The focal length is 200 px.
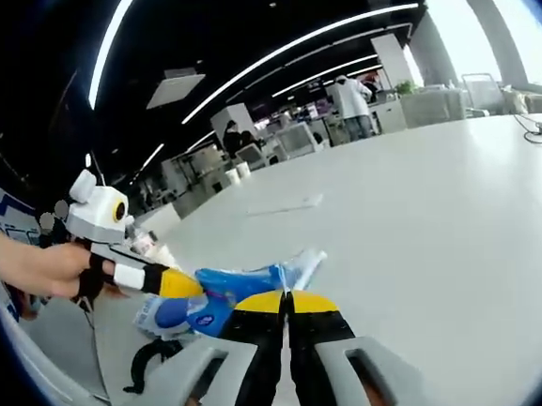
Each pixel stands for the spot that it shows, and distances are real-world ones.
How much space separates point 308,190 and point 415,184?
28.7 cm

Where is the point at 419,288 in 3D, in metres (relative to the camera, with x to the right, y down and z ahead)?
(0.149, 0.088, 0.146)

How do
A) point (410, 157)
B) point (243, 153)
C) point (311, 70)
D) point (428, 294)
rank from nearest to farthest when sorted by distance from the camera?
point (428, 294), point (410, 157), point (243, 153), point (311, 70)

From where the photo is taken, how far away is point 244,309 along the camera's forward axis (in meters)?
0.082

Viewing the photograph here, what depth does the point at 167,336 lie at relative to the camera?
0.213 m

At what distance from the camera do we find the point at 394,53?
321.6 cm

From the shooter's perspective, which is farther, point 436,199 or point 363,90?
point 363,90

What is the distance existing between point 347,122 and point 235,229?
2.520m

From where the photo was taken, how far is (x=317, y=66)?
4485mm

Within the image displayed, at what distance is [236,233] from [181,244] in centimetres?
24.8

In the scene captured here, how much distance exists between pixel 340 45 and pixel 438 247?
5871 millimetres

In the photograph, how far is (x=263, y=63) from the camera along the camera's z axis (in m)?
3.713

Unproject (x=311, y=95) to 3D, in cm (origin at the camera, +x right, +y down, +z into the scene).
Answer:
(67.3, -187.8, 302.4)

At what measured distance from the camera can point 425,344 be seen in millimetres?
92

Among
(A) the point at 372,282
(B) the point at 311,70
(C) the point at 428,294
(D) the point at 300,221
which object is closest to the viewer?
(C) the point at 428,294

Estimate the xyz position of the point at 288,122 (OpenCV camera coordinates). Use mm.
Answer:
(322, -1529, 3523)

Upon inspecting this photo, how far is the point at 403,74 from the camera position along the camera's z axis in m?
3.409

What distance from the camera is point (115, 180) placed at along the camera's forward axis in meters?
4.183

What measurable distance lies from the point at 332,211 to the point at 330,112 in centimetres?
332.9

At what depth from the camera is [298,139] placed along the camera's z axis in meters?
2.392

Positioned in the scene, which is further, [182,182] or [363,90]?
[182,182]

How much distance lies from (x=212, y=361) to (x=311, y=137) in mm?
2322

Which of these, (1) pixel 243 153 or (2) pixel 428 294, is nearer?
(2) pixel 428 294
